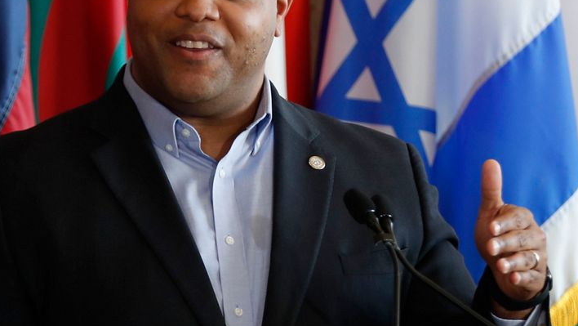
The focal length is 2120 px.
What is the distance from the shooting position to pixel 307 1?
568cm

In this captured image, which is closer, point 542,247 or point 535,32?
point 542,247

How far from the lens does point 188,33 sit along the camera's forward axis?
3530 mm

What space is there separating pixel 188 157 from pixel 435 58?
1.96 m

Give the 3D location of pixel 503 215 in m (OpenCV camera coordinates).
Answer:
(0.30, 0.07, 2.99)

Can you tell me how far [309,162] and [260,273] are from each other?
299 millimetres

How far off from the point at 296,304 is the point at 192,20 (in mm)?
549

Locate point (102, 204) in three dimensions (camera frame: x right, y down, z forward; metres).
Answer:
(-0.29, 0.07, 3.33)

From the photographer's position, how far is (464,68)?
17.5 ft

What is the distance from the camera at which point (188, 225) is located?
333cm

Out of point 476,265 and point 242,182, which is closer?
point 242,182

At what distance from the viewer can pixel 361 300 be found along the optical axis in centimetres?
338

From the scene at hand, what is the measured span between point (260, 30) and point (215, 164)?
0.26 meters

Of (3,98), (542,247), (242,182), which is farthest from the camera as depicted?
(3,98)

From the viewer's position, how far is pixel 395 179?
3.73 meters

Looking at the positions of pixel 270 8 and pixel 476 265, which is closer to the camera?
pixel 270 8

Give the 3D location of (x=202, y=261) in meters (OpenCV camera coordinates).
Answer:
(-0.13, 0.15, 3.24)

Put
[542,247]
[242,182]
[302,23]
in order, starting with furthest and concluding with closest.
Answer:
1. [302,23]
2. [242,182]
3. [542,247]

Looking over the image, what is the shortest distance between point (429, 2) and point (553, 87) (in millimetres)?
398

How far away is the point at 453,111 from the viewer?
5338mm

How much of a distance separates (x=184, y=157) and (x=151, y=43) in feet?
0.66

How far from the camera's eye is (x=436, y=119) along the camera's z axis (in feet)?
17.7

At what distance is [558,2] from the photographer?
5.35 meters
